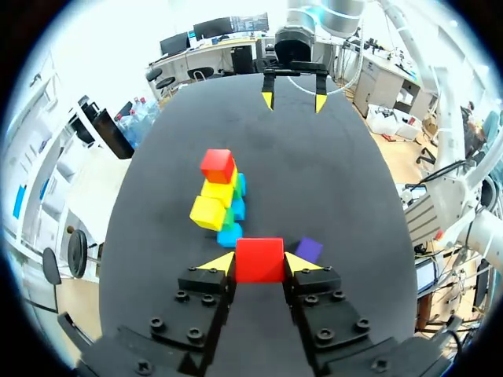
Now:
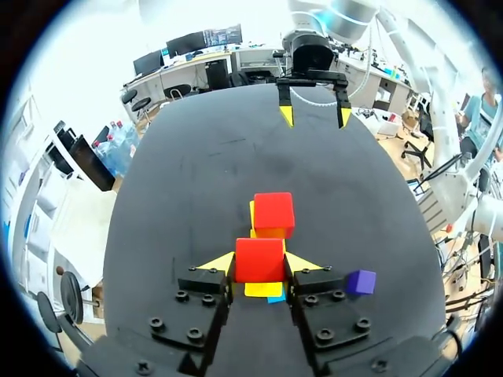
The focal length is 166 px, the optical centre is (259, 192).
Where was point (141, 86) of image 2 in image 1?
[167, 65]
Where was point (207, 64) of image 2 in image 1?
[233, 49]
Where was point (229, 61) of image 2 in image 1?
[254, 48]
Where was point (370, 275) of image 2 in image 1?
[315, 245]
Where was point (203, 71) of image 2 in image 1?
[228, 55]
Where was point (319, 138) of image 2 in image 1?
[307, 124]
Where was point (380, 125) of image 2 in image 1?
[398, 126]
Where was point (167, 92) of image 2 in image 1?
[191, 73]
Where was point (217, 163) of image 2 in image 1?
[214, 138]
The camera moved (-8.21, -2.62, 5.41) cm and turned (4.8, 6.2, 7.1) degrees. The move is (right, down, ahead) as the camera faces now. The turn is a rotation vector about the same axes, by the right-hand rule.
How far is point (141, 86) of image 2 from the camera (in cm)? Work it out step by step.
Same point in image 1: (167, 65)
Lens distortion: too large to triangulate
Depth: about 202.0 cm
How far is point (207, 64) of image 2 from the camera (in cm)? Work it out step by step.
Same point in image 1: (233, 49)
Lens distortion: too large to triangulate
Depth: about 173.1 cm
